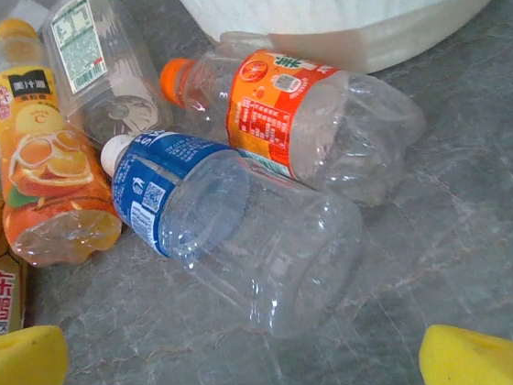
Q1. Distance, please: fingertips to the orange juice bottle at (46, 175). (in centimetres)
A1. approx. 16.6 centimetres

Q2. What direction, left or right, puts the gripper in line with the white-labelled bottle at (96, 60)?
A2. left

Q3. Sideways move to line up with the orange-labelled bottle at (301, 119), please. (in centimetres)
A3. 2.7 centimetres right

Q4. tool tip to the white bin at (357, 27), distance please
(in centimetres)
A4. approx. 15.1 centimetres

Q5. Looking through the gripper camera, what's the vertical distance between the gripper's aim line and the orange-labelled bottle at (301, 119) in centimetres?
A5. 3.7 centimetres up

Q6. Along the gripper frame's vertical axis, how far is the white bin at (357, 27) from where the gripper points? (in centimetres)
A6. 7.5 centimetres up

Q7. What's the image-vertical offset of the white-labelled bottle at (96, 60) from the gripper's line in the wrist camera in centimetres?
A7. 5.9 centimetres up

